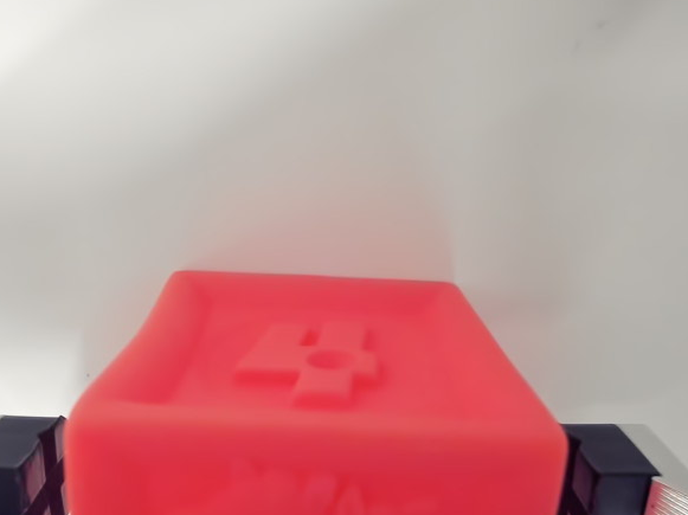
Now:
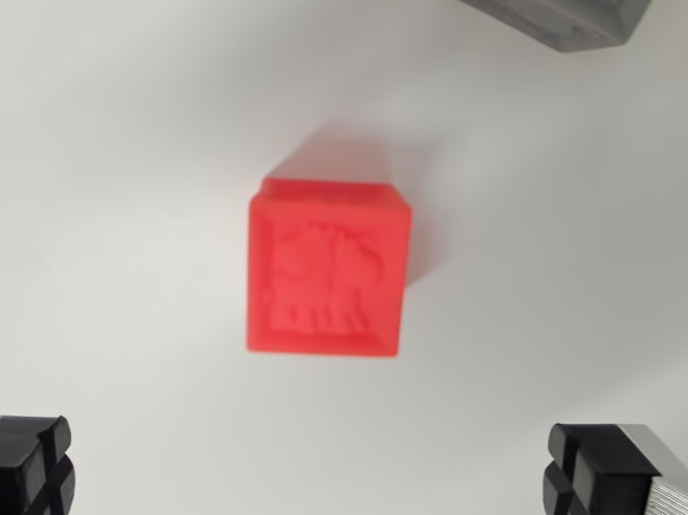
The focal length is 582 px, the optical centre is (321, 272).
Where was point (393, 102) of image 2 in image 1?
[467, 108]
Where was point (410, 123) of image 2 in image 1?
[504, 157]
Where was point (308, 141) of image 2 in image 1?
[271, 197]
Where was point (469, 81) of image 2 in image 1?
[645, 59]
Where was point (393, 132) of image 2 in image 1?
[465, 175]
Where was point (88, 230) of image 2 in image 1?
out of view
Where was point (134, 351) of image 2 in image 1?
out of view
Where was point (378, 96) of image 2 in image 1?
[432, 94]
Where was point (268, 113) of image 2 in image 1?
[176, 133]
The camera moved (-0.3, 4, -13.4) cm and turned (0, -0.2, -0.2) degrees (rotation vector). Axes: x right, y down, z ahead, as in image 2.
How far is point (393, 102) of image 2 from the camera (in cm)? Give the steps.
Same point in image 1: (467, 108)
Lens distortion: small
Without the rotation = (467, 108) rotated by (0, 0.2, 0.2) degrees = (470, 108)
Parallax in x = 470 - 393 = 77 px
Pixels from centre = 470 - 321 = 149 px
Depth = (focal length × move right - pixels from centre × move ahead) / parallax = (582 × (-0.3) - 149 × (-13.4)) / 77 = (-174.6 - (-1996.6)) / 77 = 1822 / 77 = 23.7 cm
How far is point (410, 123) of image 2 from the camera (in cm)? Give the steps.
Same point in image 1: (504, 157)
Lens distortion: small
Without the rotation = (504, 157) rotated by (0, 0.2, 0.2) degrees = (507, 158)
Parallax in x = 507 - 410 = 97 px
Pixels from centre = 507 - 321 = 186 px
Depth = (focal length × move right - pixels from centre × move ahead) / parallax = (582 × (-0.3) - 186 × (-13.4)) / 97 = (-174.6 - (-2492.4)) / 97 = 2317.8 / 97 = 23.9 cm
